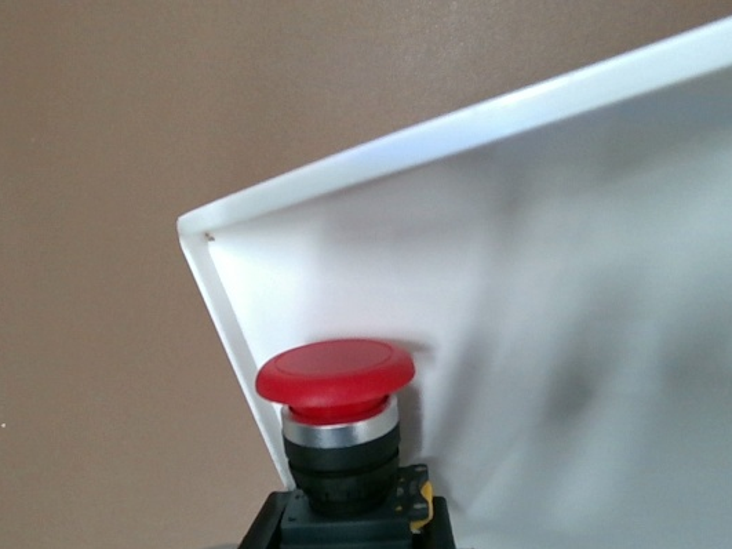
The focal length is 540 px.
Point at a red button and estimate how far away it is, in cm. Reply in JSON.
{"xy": [331, 382], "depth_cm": 12.3}
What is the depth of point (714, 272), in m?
0.153
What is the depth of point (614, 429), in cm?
18.0
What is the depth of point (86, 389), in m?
0.364
